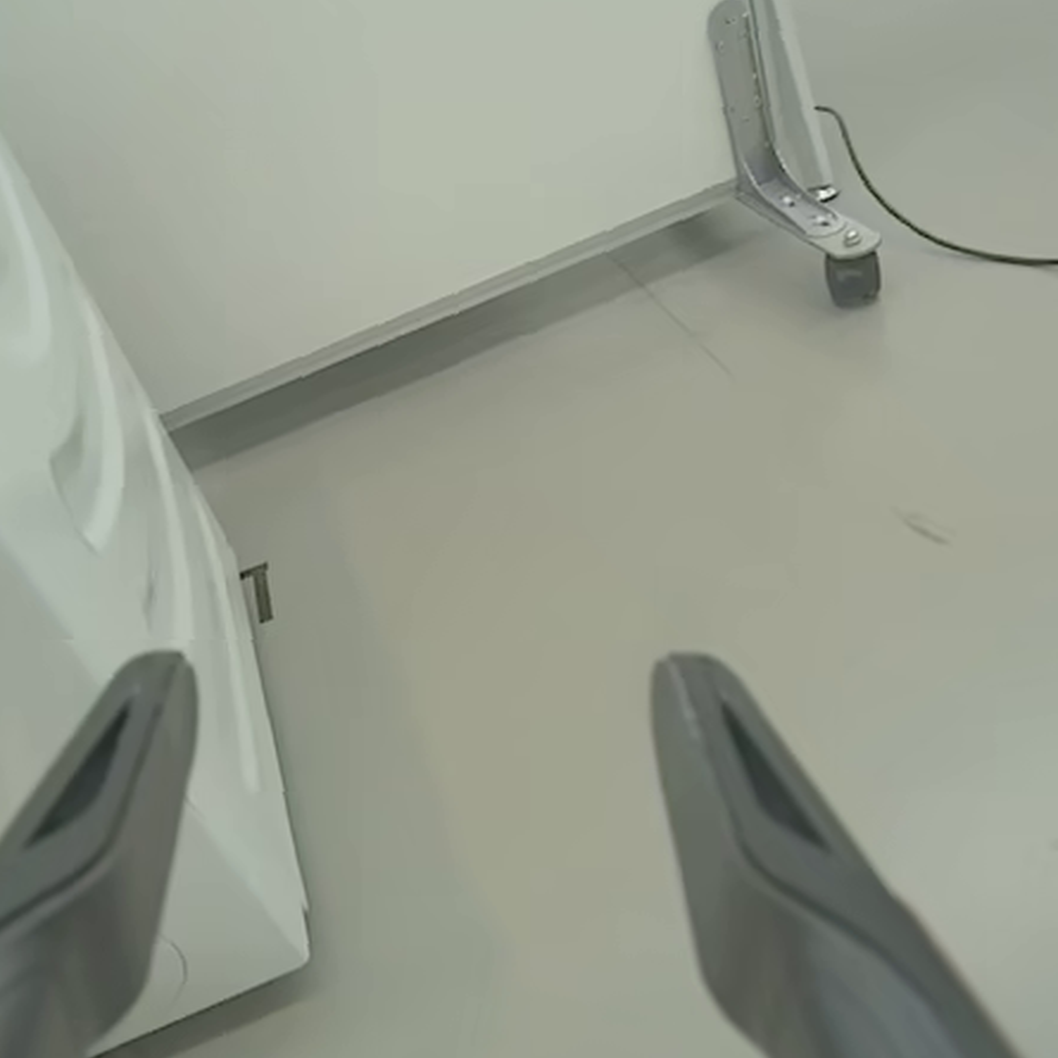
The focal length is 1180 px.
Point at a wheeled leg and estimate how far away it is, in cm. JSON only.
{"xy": [816, 222], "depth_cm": 98.8}
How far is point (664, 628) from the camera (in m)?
0.76
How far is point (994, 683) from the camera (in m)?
0.65
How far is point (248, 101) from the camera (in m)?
0.94
